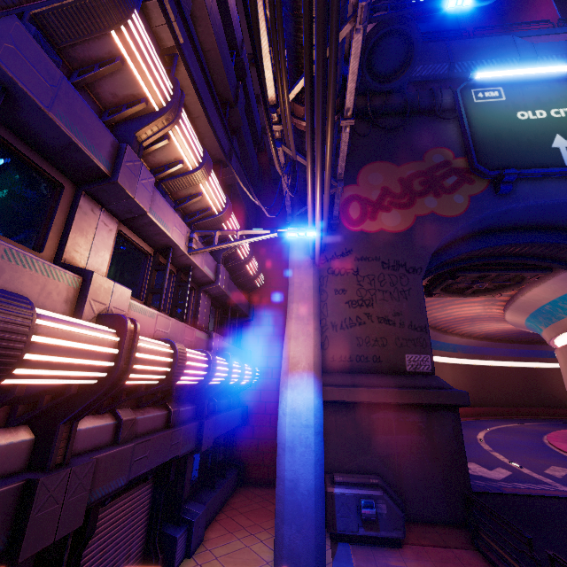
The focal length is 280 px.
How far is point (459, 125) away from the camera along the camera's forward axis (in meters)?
14.4

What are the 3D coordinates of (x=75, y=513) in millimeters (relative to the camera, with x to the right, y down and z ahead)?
(-2622, 2902, 3578)

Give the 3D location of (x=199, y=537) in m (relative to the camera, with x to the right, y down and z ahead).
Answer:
(-2.18, 6.60, 7.37)

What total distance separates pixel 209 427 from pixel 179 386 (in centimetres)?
245

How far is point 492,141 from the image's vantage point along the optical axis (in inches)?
515

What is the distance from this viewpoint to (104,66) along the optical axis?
426cm

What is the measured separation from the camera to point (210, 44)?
9.51m

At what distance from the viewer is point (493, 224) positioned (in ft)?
46.5

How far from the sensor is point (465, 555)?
7.28 meters

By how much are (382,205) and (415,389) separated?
8.12m

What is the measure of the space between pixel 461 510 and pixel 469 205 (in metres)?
11.7

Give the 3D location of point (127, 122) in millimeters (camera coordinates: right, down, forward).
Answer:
(-2853, -2933, 5172)

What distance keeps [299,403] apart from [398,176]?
11640 millimetres

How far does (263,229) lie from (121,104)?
3627 mm

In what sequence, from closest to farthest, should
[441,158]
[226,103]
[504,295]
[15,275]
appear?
[15,275], [226,103], [441,158], [504,295]

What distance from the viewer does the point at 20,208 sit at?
3771mm

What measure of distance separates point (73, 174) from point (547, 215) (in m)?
18.5

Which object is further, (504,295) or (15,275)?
(504,295)

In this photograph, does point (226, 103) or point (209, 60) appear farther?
point (226, 103)

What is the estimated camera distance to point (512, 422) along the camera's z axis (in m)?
38.0

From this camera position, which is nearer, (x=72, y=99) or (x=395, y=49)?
(x=72, y=99)

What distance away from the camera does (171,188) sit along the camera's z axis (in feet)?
22.5

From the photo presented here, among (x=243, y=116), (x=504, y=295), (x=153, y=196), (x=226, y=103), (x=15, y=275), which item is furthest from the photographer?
(x=504, y=295)
